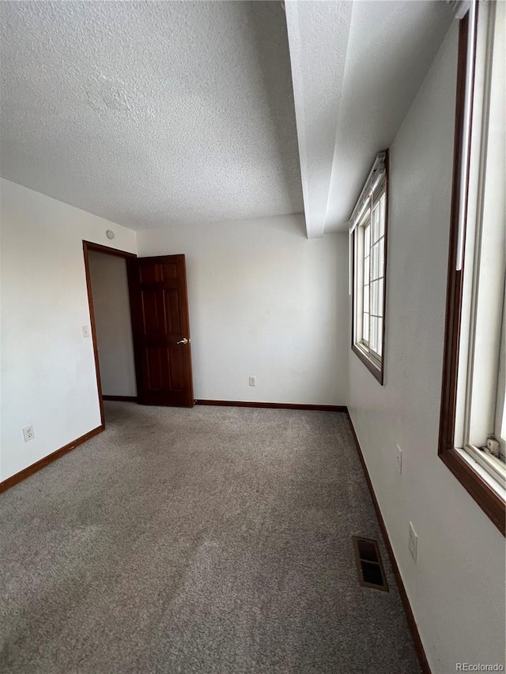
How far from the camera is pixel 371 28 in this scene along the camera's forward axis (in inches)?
31.9

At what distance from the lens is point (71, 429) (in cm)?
268

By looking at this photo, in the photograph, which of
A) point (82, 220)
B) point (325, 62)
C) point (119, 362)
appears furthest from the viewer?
point (119, 362)

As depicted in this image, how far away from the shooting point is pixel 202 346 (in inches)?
144

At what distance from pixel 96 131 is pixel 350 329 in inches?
107

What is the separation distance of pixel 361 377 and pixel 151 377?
9.22 feet

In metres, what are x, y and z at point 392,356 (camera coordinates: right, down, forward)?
(0.74, 0.11, 1.38)

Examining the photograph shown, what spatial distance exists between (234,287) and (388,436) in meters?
2.53

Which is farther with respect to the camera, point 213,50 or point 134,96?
point 134,96

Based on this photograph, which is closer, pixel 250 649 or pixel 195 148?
pixel 250 649

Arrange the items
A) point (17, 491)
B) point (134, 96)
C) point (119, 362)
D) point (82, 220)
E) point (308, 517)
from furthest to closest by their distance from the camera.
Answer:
1. point (119, 362)
2. point (82, 220)
3. point (17, 491)
4. point (308, 517)
5. point (134, 96)

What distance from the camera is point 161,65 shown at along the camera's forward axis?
115 cm

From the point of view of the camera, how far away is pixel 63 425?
259cm

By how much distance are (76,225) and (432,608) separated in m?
3.75

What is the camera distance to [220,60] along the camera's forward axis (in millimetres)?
1141

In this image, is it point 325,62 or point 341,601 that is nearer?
point 325,62

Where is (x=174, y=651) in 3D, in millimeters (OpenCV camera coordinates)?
(-320, 1279, 1056)

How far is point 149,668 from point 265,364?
8.87ft

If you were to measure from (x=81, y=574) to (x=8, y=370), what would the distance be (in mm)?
1657

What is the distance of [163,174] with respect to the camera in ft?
6.86

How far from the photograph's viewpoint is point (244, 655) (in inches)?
40.8

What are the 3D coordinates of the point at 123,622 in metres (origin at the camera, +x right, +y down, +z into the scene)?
(-0.58, 1.27, 1.16)

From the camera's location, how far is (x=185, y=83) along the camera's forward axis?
1.24 m
